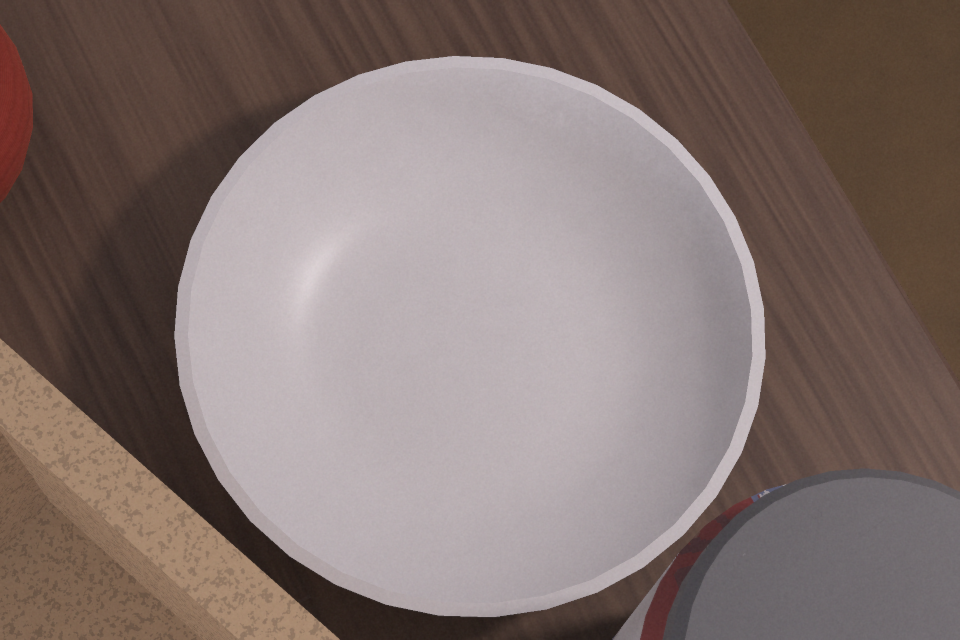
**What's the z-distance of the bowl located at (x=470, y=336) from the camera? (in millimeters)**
446

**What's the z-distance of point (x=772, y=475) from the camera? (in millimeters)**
443

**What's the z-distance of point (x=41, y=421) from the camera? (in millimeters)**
361

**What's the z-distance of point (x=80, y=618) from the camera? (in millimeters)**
420

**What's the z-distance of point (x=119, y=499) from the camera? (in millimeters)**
356

